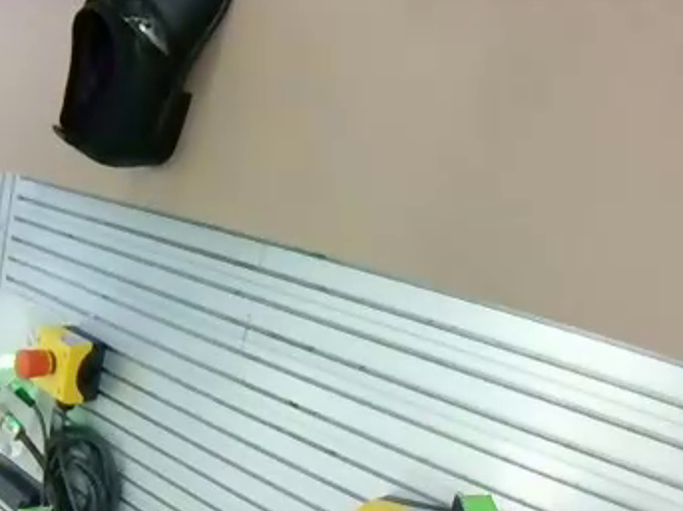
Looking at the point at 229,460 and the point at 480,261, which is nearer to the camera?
the point at 480,261

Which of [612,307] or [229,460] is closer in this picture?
[612,307]

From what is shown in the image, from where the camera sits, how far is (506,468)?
58.6cm

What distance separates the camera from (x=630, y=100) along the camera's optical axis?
412 mm

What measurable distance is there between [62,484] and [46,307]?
0.243 metres

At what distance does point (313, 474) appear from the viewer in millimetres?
691

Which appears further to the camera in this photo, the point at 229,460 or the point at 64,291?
the point at 64,291

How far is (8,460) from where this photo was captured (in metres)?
0.962

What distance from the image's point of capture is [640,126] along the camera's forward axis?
409 millimetres

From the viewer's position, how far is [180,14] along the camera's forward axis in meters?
0.548

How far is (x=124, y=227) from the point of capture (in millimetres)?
846

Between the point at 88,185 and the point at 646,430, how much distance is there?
545mm

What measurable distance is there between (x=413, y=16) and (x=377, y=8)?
3.0 centimetres

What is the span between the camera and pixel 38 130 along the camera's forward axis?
2.373 ft

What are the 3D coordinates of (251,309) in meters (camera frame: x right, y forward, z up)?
(-0.091, 0.736, -0.055)

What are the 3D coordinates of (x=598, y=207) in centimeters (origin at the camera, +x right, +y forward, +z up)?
(15.6, 42.3, 3.1)

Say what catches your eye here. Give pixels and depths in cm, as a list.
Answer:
- slatted metal panel (403, 398): 64.0 cm

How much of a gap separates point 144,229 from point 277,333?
22.6 centimetres
